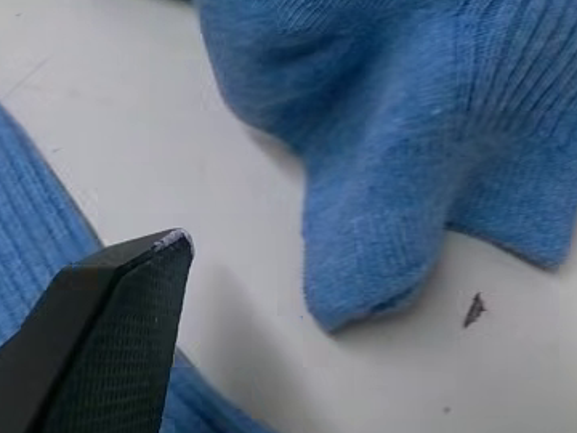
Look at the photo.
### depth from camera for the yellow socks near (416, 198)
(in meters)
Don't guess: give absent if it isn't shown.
absent

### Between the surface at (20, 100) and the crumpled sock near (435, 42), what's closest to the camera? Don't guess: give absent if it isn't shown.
Between the crumpled sock near (435, 42) and the surface at (20, 100), the nearer to the camera turns out to be the crumpled sock near (435, 42).

